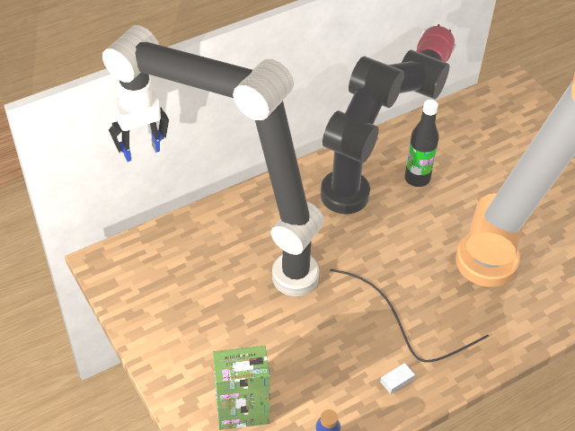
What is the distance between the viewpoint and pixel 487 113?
2409 mm

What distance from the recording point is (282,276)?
80.41 inches

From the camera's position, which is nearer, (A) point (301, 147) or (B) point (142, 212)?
(B) point (142, 212)

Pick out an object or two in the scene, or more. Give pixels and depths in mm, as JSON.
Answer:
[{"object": "bottle", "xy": [422, 147], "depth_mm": 2154}]

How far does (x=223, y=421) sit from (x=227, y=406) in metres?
0.056

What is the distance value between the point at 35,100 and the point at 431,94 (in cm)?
84.1

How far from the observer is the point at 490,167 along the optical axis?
229.6cm

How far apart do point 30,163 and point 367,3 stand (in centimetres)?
84.0

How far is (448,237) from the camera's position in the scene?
85.08 inches

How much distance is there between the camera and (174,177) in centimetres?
234.4

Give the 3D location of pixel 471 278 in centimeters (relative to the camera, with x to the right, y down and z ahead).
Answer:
(38.6, 13.3, 207.5)

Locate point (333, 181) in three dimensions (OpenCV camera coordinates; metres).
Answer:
(0.102, -0.074, 2.172)

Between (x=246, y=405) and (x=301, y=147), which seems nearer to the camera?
(x=246, y=405)

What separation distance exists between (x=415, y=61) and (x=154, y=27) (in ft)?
5.813

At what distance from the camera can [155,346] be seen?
1.970m

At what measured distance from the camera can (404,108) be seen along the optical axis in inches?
104.10

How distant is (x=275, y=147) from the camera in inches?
69.94

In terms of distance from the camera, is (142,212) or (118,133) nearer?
(118,133)
